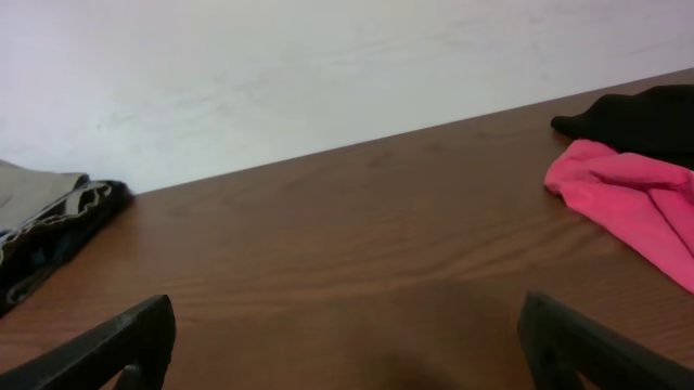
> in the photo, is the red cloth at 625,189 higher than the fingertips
yes
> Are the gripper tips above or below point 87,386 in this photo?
above
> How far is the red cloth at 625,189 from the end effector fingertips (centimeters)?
36.3
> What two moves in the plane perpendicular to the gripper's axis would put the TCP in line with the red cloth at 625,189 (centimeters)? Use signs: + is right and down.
(26.8, 6.4)
